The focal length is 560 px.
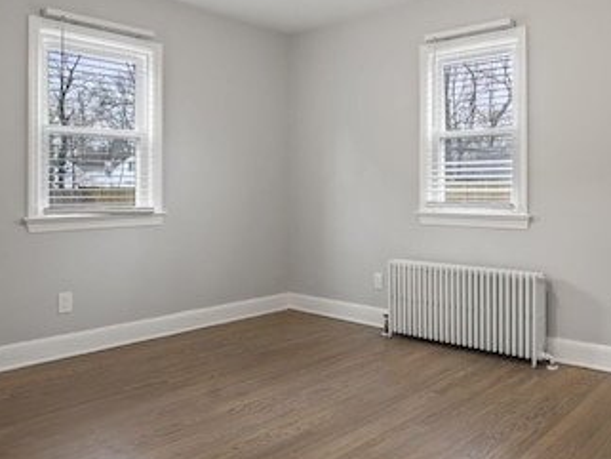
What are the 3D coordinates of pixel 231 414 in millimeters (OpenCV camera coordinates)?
(-343, 924, 3035)

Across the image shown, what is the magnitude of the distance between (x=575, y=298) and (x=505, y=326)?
0.49 metres

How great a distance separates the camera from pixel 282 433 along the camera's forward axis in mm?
2758

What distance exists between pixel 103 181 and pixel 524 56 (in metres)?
3.12

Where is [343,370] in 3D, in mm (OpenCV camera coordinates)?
(266, 877, 3606)

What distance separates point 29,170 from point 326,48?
2.51 metres

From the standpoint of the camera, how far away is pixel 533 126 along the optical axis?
351cm

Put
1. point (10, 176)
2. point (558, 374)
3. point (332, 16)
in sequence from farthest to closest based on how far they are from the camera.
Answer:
point (332, 16) > point (10, 176) > point (558, 374)

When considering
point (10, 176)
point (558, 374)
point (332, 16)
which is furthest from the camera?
point (332, 16)

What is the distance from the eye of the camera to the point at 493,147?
3.82 metres

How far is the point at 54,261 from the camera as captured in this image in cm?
412

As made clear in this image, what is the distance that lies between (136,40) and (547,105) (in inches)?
120

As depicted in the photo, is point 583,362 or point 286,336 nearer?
point 583,362

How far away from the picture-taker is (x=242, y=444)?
268 cm

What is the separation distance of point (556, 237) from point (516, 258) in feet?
1.10

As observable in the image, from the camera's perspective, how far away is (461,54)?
156 inches

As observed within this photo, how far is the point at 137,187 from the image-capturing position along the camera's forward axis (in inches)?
179

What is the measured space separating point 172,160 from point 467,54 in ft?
8.05

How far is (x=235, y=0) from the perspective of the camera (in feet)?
14.5

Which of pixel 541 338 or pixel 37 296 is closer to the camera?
pixel 541 338

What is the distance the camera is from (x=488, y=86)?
3.82 metres

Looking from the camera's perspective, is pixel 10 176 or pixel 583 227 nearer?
pixel 583 227

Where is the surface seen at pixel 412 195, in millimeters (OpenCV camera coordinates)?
(867, -277, 4365)
